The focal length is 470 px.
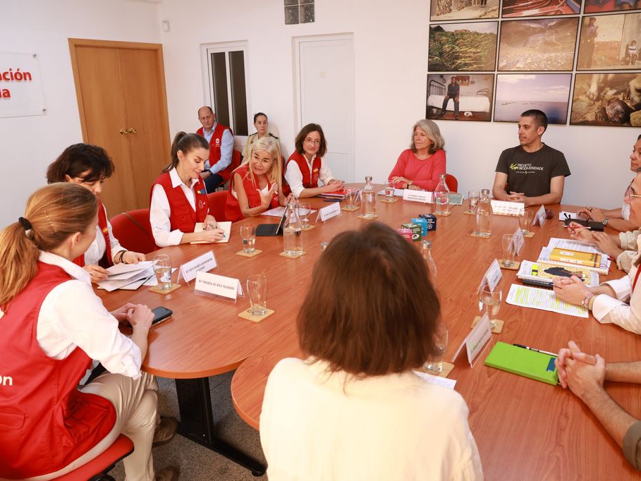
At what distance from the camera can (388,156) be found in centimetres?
561

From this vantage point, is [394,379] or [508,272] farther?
[508,272]

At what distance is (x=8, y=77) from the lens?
510cm

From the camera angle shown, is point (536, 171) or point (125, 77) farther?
point (125, 77)

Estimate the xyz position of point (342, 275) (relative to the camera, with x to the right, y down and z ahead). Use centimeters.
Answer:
(4, 6, 84)

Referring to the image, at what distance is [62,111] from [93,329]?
5232 millimetres

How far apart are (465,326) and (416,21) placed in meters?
4.29

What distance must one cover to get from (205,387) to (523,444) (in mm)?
1463

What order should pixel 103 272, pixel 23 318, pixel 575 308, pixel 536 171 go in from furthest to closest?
pixel 536 171 → pixel 103 272 → pixel 575 308 → pixel 23 318

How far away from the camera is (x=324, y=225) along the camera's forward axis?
3.01 metres

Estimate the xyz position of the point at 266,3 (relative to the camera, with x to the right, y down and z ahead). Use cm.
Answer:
(-67, -295, 583)

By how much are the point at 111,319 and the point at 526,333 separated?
1.39m

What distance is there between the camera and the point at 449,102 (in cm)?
509

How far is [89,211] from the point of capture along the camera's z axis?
5.16 ft

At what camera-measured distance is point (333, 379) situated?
0.88 meters

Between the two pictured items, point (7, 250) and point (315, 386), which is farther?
point (7, 250)

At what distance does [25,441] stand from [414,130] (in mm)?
3754

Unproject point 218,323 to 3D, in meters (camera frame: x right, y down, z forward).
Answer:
(-0.38, 0.31, 1.76)

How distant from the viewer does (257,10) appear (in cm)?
592

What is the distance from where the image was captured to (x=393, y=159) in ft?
18.3

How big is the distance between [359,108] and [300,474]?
5.16 metres

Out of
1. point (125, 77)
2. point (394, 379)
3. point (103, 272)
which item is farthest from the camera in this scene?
point (125, 77)

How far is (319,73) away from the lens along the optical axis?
19.3 feet
